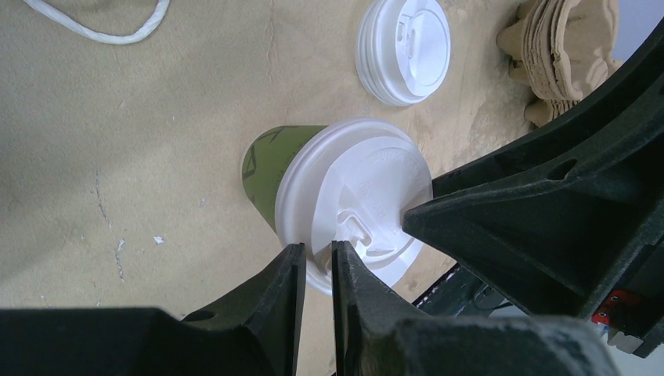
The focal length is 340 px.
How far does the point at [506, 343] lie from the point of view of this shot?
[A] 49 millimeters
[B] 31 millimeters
[B] 31 millimeters
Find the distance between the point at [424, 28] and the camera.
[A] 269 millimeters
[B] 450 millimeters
[A] 269 millimeters
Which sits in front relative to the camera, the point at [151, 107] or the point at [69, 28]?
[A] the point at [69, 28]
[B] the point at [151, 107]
[A] the point at [69, 28]
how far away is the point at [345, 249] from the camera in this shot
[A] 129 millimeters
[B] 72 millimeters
[A] 129 millimeters
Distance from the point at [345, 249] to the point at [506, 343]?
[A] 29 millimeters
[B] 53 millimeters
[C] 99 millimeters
[C] 99 millimeters
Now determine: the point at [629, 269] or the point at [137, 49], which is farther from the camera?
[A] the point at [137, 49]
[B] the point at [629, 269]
[A] the point at [137, 49]
